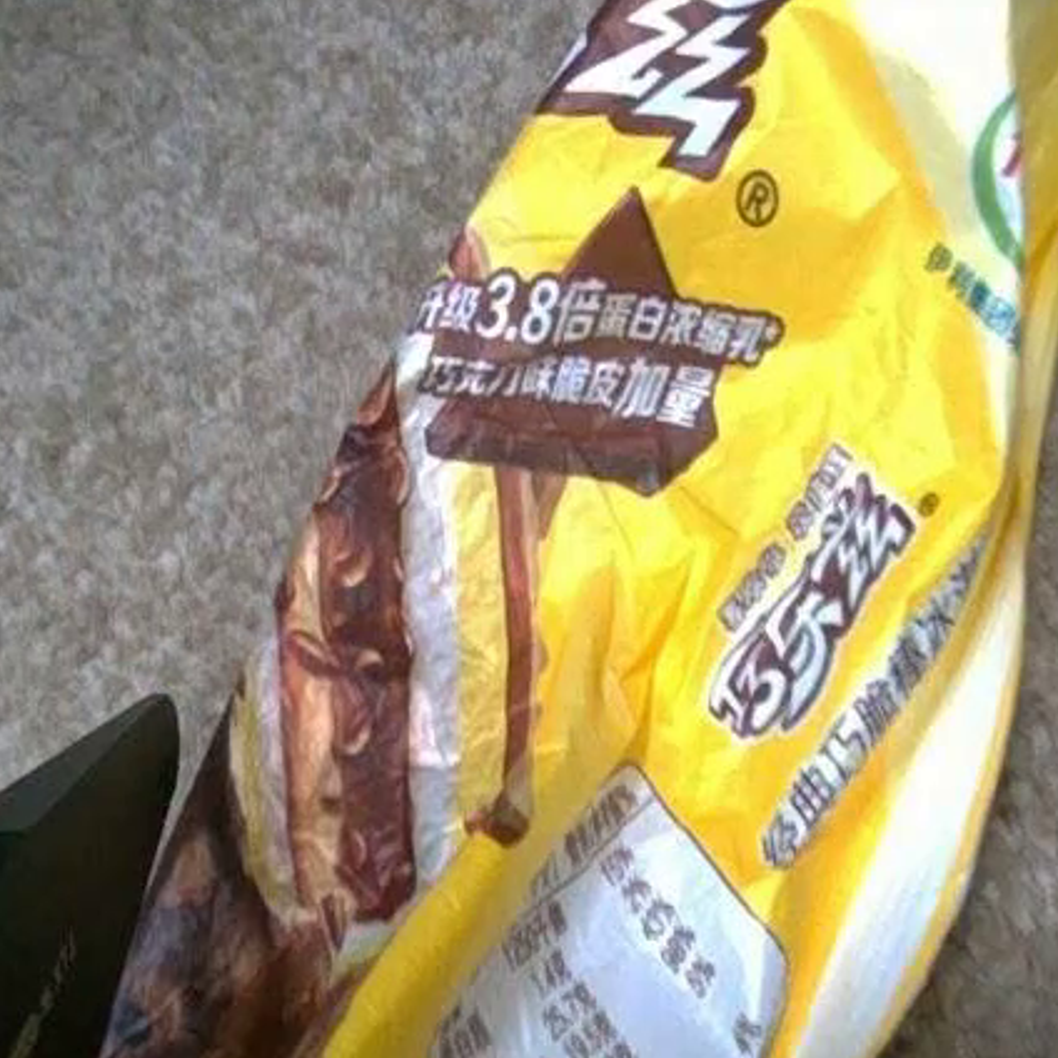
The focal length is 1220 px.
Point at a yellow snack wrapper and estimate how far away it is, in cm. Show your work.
Position in the image: (657, 635)
Edge pixels: (276, 625), (956, 913)
Apparent span = sqrt((956 - 276)^2 + (913 - 625)^2) = 738 px
Physical span ≈ 7.2 cm
Depth = focal length * physical span / apparent span = 1220 * 7.2 / 738 = 11.9 cm
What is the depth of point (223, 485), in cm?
16.1
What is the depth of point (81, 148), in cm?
17.9
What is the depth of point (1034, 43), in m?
0.122
